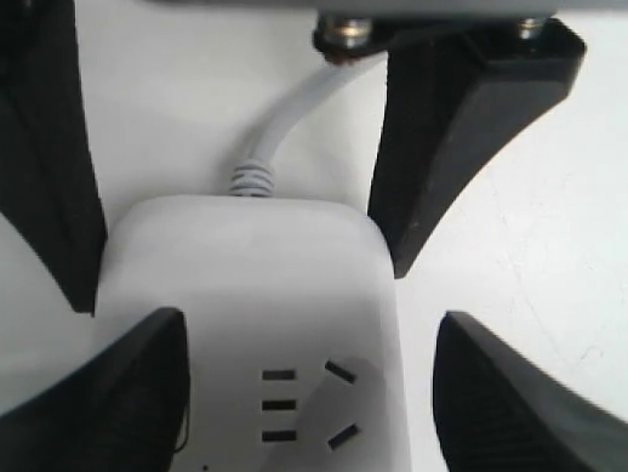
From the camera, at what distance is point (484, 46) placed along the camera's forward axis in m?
0.109

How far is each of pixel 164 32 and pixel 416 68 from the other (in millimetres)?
102

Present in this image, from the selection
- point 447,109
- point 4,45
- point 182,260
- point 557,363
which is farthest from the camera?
point 557,363

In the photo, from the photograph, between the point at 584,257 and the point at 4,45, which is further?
the point at 584,257

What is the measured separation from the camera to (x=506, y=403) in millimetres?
85

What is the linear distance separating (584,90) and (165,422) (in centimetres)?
19.5

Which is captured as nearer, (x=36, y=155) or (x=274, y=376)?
(x=36, y=155)

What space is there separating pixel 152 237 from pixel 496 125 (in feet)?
0.268

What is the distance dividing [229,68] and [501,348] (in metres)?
0.135

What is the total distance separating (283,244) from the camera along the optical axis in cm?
14.8

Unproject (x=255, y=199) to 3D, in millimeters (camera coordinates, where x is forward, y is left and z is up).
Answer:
(153, 15, 9)

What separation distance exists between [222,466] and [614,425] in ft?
0.261

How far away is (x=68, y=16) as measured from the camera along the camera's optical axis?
0.109 m

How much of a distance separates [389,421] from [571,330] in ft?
0.267

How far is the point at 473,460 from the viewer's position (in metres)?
0.099

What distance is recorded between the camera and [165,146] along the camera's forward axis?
0.183m

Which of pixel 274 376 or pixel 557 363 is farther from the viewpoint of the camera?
pixel 557 363

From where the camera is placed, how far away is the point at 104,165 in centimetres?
17.7

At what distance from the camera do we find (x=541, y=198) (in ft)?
0.668

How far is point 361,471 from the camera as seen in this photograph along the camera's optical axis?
0.436 ft

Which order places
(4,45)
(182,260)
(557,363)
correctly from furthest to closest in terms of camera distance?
(557,363), (182,260), (4,45)

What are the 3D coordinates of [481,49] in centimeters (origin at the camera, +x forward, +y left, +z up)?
(10.9, -3.0, 3.4)

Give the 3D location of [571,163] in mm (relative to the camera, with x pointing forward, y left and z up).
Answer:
(212, -90, 26)
